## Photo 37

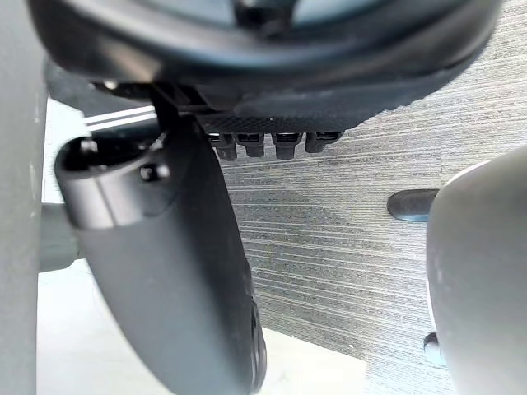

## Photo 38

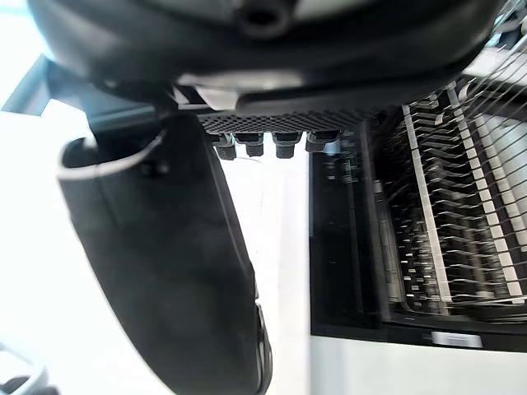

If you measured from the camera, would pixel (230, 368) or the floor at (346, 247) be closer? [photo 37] That would be pixel (230, 368).
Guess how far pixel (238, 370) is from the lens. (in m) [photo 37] The depth is 0.071m.
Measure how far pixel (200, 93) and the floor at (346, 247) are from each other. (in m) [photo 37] About 0.617m, straight-line.
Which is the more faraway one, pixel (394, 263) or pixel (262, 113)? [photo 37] It's pixel (394, 263).
